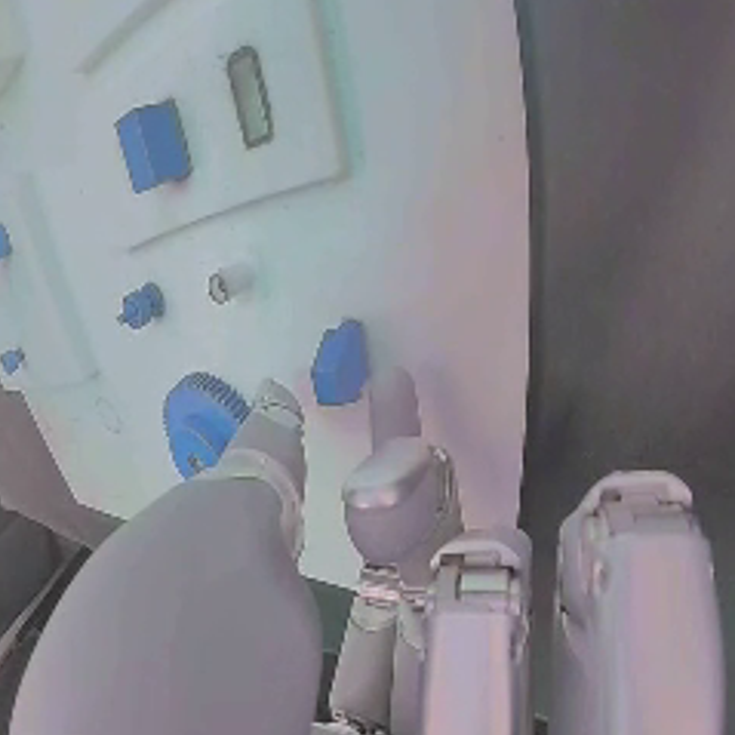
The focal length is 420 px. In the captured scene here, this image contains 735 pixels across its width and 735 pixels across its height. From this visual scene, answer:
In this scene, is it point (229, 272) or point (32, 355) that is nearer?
point (229, 272)

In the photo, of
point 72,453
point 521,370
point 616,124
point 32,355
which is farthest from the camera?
point 72,453

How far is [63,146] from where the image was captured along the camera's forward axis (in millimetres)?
159

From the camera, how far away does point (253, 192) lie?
0.433 ft

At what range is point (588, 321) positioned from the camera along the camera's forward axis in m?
0.123

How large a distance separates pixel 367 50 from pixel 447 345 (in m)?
0.076

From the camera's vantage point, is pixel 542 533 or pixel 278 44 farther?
pixel 542 533

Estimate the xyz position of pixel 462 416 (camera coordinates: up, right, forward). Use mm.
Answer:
(-13, 33, 144)

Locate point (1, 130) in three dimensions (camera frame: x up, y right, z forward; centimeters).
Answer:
(12.3, -19.6, 17.0)

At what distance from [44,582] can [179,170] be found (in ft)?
4.549

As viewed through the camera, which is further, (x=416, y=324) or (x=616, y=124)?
(x=416, y=324)

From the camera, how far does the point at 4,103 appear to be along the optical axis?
16.2 centimetres

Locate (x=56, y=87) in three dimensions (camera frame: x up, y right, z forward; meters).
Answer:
(0.112, -0.133, 0.146)

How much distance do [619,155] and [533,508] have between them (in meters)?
0.105

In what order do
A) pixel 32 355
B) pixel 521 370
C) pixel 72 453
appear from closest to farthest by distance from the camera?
pixel 521 370 → pixel 32 355 → pixel 72 453

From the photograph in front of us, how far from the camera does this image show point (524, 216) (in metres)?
0.113

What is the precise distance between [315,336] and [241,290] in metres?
0.031

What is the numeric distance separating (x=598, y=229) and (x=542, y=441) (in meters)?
0.062

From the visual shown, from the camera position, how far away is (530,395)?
138 millimetres

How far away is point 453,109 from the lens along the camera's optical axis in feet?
0.358

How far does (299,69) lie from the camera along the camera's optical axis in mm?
112

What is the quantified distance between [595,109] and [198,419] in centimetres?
17.7

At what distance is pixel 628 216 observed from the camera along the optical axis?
108 mm
